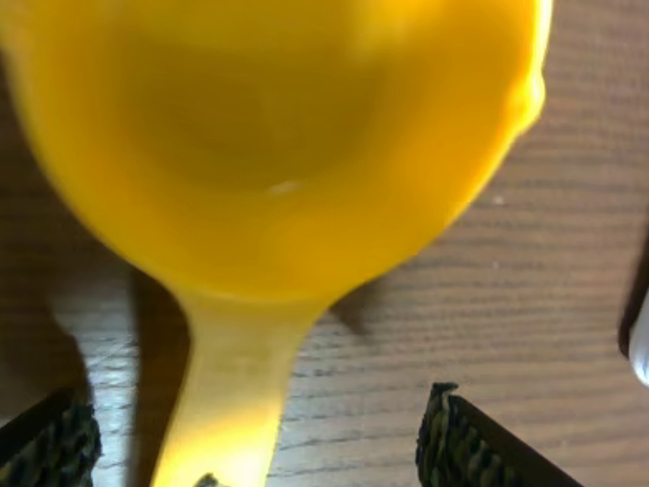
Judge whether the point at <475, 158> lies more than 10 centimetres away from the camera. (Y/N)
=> N.
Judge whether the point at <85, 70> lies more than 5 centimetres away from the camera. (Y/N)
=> Y.
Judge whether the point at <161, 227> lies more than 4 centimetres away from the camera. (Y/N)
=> Y.
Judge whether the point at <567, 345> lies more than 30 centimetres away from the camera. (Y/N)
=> N.
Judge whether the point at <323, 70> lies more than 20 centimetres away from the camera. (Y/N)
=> N.
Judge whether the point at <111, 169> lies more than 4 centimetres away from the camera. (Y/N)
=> Y.
